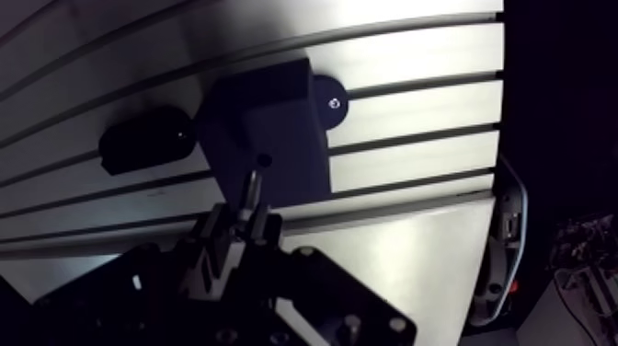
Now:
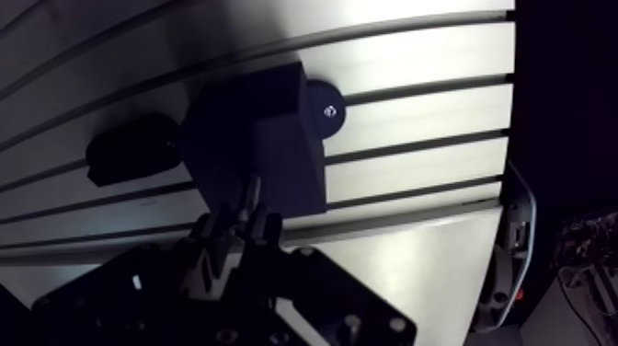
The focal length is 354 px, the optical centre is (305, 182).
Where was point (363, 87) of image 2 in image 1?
[365, 82]
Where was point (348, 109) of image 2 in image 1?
[350, 102]
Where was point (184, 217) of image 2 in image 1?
[195, 207]
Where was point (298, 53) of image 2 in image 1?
[305, 50]
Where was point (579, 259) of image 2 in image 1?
[575, 262]
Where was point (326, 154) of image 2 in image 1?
[330, 145]
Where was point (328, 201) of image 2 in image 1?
[332, 190]
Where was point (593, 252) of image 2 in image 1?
[589, 254]
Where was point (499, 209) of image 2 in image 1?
[492, 200]
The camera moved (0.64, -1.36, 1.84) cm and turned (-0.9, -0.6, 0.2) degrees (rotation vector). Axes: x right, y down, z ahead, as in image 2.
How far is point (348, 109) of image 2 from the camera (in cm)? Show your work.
In image 1: (350, 102)
Lens distortion: small
Without the rotation = (350, 102) rotated by (0.9, 0.6, -0.2) degrees = (354, 96)
Disparity in y = 96 − 109 = -13 px
Pixels from centre = 96 − 182 = -86 px
Depth = (focal length × move down − pixels from centre × move ahead) / disparity = (354 × (-1.36) − (-86) × 1.84) / (-13) = (-481.44 − (-158.24)) / (-13) = -323.2 / (-13) = 24.9 cm
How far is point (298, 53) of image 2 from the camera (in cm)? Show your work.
In image 1: (305, 50)
Lens distortion: too large to triangulate
Depth by eye ≈ 22.6 cm
